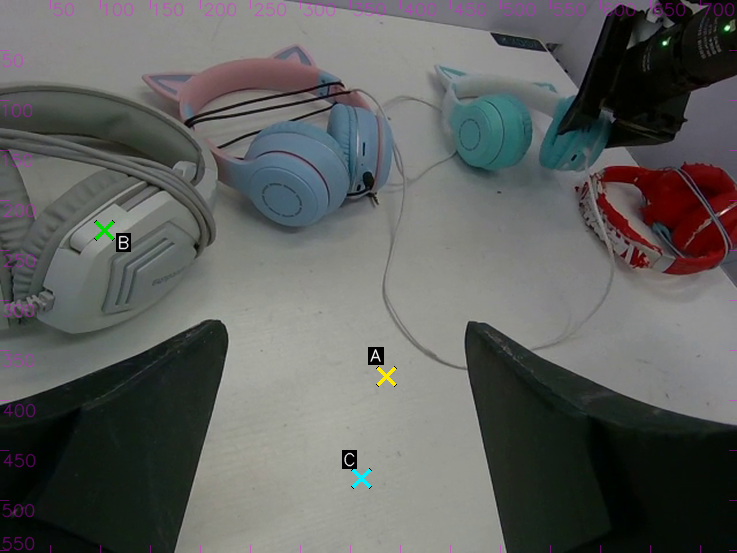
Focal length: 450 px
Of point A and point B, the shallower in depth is point B.
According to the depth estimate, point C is 12.0 inches from the camera.
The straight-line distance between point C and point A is 3.1 inches.
